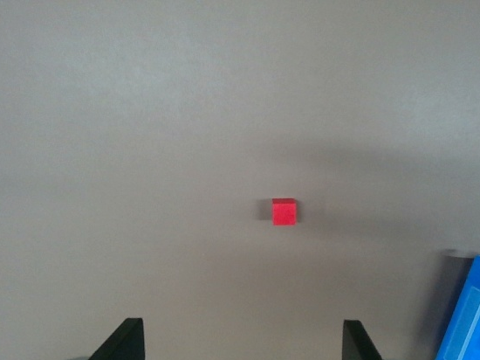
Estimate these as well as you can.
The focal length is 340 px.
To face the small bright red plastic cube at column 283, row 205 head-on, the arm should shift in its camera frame up.
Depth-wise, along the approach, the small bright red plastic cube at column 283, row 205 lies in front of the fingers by 14.0 inches.
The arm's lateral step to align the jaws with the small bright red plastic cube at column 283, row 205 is 1.4 inches to the right.
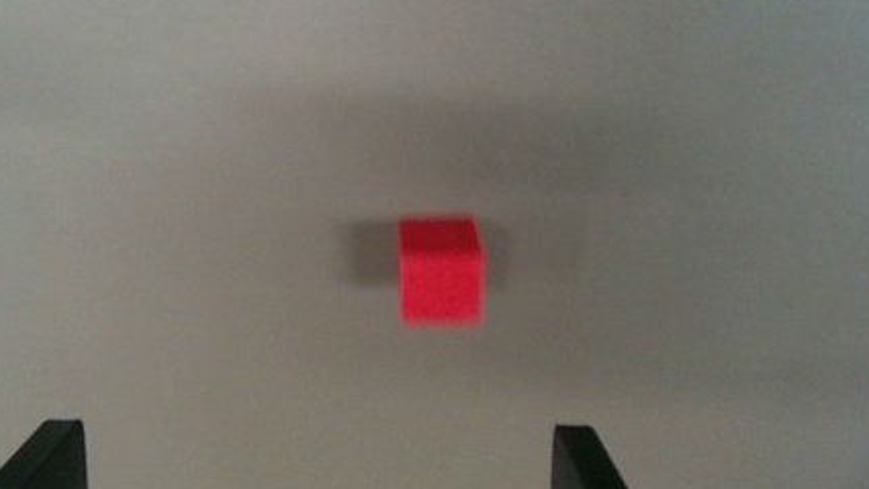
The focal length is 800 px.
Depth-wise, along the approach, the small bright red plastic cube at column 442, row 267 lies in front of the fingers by 6.5 inches.
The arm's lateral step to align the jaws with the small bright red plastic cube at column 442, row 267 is 1.6 inches to the right.
